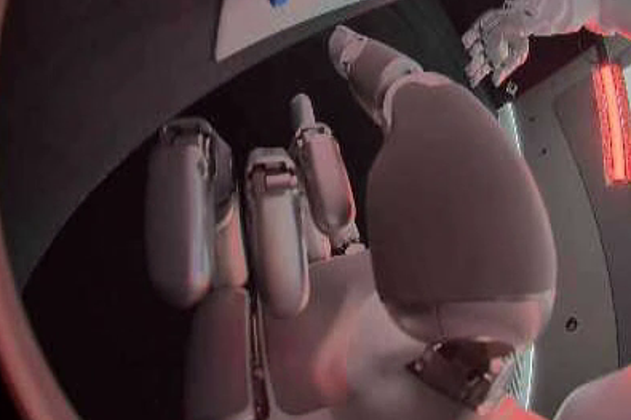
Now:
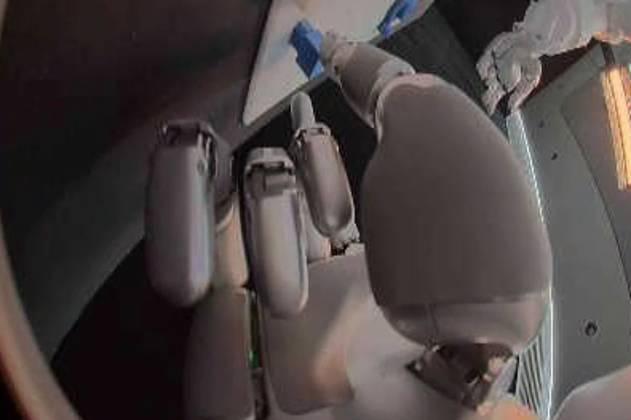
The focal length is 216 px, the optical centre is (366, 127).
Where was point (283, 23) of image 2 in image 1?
out of view
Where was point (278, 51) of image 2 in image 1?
out of view
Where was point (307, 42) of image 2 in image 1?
out of view
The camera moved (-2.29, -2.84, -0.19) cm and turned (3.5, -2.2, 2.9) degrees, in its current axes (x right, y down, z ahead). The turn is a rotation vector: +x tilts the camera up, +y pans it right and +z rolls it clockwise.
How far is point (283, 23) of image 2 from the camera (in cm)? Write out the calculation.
Same point in image 1: out of view, so can't triangulate
Estimated depth ≈ 11.1 cm
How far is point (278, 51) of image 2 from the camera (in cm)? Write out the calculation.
Same point in image 1: out of view, so can't triangulate
Estimated depth ≈ 13.2 cm
